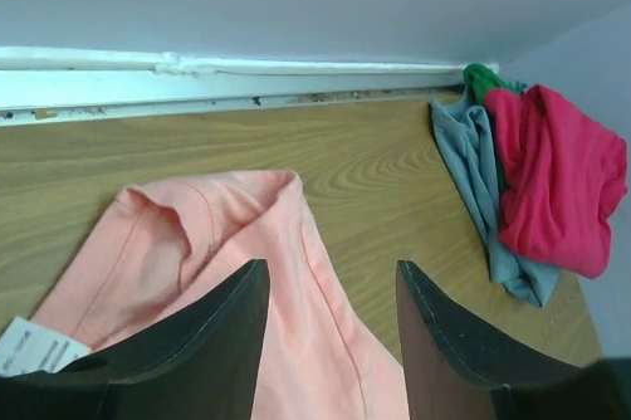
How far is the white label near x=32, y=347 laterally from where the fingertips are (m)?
Left: 0.124 m.
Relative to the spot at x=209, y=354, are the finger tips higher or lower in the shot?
Higher.
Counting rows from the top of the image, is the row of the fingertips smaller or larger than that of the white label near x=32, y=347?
Smaller.
